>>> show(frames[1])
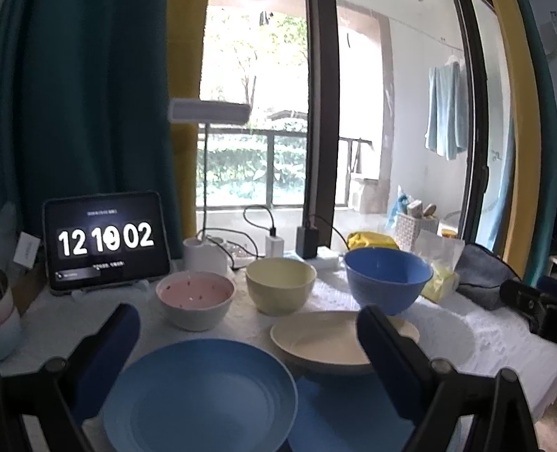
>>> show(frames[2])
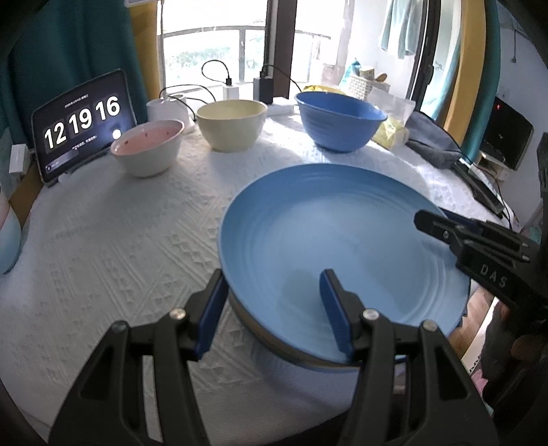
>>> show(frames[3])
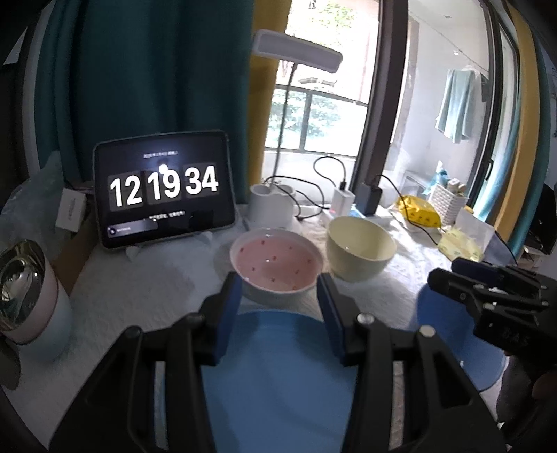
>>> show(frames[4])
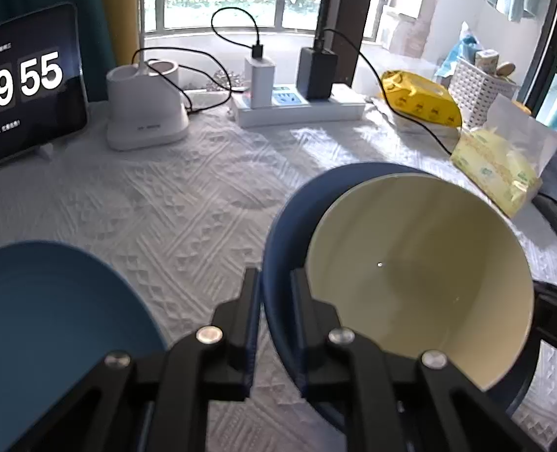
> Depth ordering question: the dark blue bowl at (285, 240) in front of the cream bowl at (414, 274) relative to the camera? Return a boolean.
True
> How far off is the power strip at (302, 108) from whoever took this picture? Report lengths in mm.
About 363 millimetres from the camera.
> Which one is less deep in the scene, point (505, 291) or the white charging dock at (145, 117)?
Point (505, 291) is nearer the lens.
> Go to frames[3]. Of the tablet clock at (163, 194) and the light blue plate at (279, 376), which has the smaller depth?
The light blue plate sits closer.
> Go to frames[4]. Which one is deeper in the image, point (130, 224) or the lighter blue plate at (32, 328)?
Probably point (130, 224).
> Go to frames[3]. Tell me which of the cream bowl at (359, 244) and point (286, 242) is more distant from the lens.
Looks like the cream bowl at (359, 244).
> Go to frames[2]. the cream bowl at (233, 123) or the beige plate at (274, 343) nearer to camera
The beige plate is nearer.
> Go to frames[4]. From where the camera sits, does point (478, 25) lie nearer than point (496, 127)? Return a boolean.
False
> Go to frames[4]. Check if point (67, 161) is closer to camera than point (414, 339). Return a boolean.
False
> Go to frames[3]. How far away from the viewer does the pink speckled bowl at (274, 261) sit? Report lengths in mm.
Looks like 318 millimetres.
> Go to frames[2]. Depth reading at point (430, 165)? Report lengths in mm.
It's about 354 millimetres away.
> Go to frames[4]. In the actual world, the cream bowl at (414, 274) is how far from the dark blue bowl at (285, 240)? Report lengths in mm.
They're about 93 millimetres apart.
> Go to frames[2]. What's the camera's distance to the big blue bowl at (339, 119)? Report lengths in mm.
That's 265 millimetres.
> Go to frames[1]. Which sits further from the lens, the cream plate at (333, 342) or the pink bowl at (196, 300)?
The pink bowl.
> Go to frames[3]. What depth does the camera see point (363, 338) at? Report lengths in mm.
It's about 69 millimetres away.
